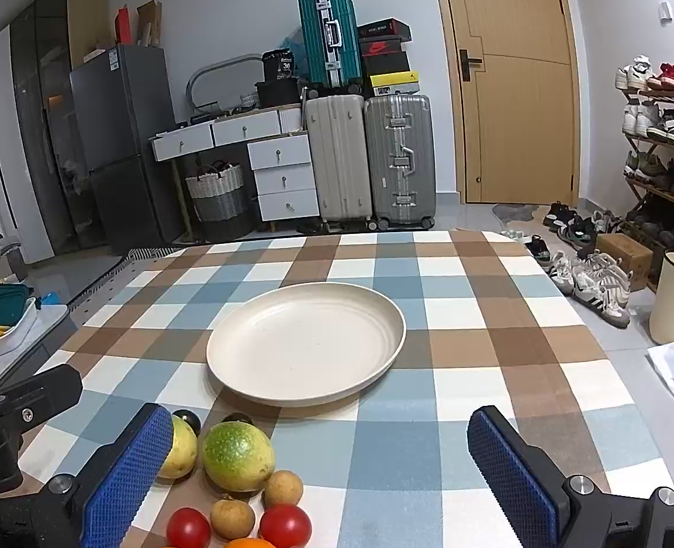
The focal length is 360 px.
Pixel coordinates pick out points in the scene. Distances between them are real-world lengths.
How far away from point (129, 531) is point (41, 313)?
2.813 ft

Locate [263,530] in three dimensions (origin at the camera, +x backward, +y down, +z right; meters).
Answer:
(-0.165, 0.147, -0.041)

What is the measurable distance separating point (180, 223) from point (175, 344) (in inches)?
83.32

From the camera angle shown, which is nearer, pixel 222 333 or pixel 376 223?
pixel 222 333

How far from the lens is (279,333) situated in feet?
1.256

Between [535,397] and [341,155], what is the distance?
1744mm

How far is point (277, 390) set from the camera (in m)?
0.303

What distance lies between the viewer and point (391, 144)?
1.758 metres

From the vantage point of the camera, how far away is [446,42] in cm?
188.1

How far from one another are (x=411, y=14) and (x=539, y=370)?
2350 millimetres

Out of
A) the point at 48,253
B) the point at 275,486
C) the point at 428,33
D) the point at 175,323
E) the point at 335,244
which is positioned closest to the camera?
the point at 275,486

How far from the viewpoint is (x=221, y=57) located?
2.031 meters

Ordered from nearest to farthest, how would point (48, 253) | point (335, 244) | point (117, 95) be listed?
point (335, 244), point (117, 95), point (48, 253)

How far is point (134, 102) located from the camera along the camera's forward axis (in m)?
1.778

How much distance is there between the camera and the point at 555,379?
27.6 centimetres

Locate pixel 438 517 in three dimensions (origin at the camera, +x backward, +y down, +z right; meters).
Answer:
(-0.182, 0.152, 0.067)

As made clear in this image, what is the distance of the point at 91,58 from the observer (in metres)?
1.630

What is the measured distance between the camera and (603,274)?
1.108 metres

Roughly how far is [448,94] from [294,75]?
3.204ft

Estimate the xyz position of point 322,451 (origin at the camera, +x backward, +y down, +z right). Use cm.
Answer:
(-24.3, 13.1, -1.0)

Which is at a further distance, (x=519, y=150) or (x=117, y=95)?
(x=519, y=150)

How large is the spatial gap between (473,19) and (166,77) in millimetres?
2116

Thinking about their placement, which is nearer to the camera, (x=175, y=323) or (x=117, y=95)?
(x=175, y=323)
